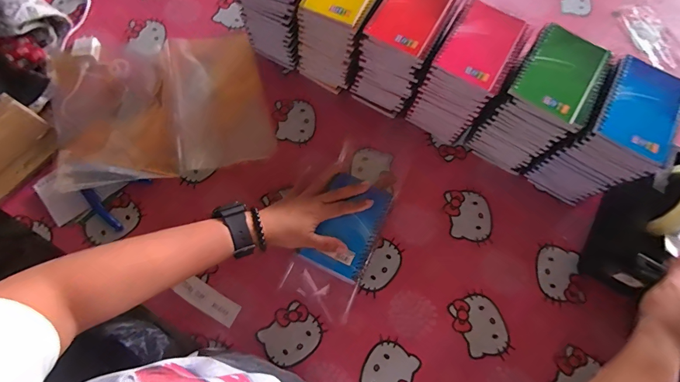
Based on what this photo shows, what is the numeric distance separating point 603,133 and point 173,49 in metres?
0.664

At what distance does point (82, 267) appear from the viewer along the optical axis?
321 millimetres

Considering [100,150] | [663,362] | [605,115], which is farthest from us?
[100,150]

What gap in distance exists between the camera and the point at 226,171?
0.550 metres

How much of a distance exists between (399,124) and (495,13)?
8.12 inches

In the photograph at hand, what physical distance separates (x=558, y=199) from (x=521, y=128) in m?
0.158

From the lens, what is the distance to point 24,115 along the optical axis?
1.665ft

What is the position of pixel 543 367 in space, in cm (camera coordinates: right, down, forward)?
(27.8, 24.1, 47.2)

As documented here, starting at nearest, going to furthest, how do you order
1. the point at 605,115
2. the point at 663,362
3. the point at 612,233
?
the point at 663,362 < the point at 605,115 < the point at 612,233

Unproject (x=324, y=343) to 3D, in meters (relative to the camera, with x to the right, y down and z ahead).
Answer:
(-0.021, 0.211, 0.476)

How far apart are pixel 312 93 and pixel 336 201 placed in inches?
9.10

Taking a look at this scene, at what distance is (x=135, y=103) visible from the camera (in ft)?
1.888

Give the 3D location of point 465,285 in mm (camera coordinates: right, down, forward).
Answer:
(183, 137, 500)

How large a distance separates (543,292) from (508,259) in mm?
66

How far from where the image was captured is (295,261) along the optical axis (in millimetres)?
490

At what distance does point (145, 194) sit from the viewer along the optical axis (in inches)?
20.81

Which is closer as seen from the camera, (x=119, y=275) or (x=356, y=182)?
(x=119, y=275)

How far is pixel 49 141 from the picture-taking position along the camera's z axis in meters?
0.541

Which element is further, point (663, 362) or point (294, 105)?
point (294, 105)

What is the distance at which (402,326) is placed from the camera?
479 millimetres

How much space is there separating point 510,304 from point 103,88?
2.394 feet

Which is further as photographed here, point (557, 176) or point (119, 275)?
point (557, 176)

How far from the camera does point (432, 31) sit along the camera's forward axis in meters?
0.461
